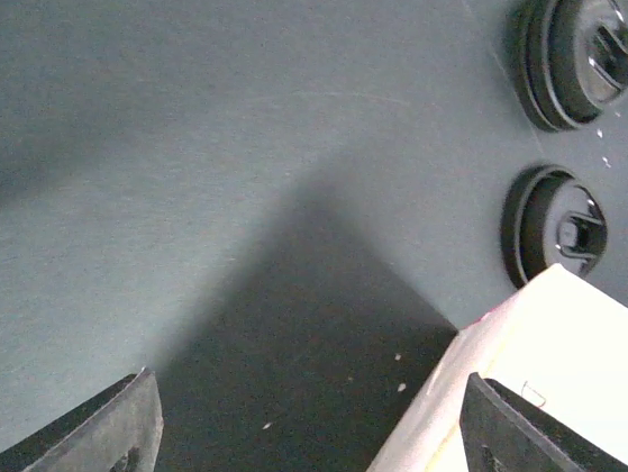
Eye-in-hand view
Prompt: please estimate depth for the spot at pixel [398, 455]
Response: Approximately 18.0 cm.

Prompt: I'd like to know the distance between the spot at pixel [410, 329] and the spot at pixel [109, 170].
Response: roughly 16.5 cm

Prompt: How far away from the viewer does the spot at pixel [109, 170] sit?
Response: It's 15.4 cm away.

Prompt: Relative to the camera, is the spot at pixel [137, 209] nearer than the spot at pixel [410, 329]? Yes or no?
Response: Yes.

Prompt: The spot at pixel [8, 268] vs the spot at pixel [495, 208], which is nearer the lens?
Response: The spot at pixel [8, 268] is closest.

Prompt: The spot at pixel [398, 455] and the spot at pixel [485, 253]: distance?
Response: ~13.6 cm

